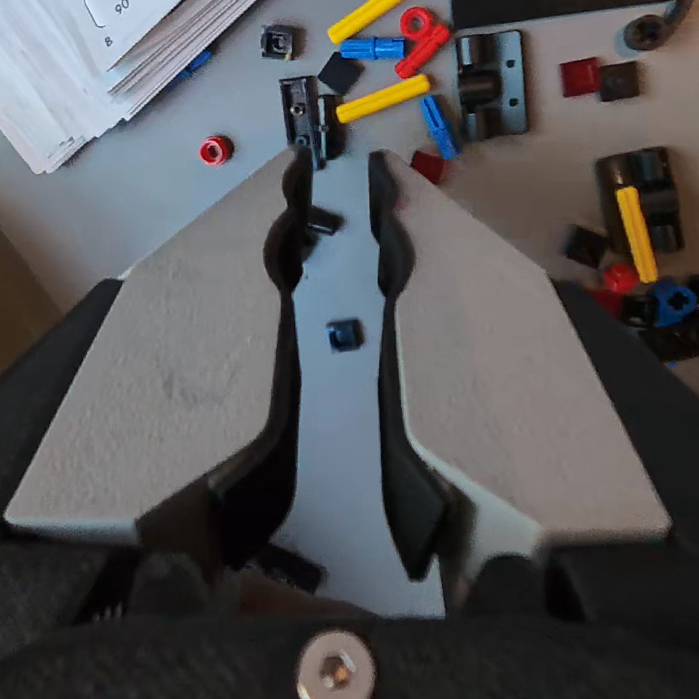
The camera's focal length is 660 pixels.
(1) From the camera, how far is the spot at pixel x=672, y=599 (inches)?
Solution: The spot at pixel x=672, y=599 sits about 2.5 in away.
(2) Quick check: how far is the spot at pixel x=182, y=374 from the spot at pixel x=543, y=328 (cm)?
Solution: About 4.7 cm apart.
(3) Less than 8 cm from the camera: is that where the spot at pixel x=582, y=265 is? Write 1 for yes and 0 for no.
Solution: 0
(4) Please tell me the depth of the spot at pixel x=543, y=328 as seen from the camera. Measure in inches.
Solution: Somewhere near 3.5 in.
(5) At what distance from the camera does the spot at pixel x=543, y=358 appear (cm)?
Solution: Maybe 8.5 cm.
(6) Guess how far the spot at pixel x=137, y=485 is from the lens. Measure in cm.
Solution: I'd say 7.1 cm.
